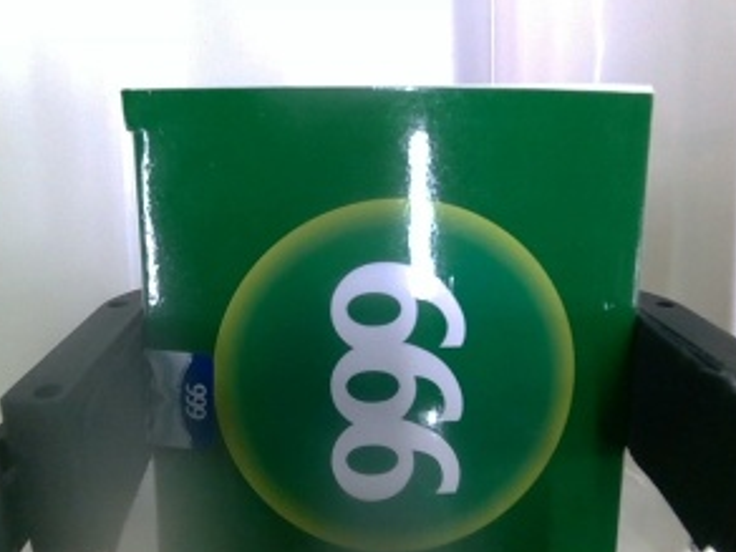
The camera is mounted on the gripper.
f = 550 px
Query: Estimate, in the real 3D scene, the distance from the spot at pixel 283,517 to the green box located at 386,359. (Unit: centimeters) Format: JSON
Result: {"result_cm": 2.9}
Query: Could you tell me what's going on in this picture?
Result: A shiny green box with a yellow-edged circle and large pale digits turned sideways fills the middle of the view. Dark gripper fingers sit on either side of it, and the background is bright and whitish.
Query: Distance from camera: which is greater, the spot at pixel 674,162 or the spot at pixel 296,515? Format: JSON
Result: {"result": "spot at pixel 674,162"}
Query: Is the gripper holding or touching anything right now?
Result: Yes, it appears to have a glossy green box between its fingers.
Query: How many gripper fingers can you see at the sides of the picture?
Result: There are two gripper fingers, one on each side.
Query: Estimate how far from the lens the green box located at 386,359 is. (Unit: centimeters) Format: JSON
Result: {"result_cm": 7.8}
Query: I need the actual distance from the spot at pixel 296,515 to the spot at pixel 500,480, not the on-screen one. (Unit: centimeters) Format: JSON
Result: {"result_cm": 3.1}
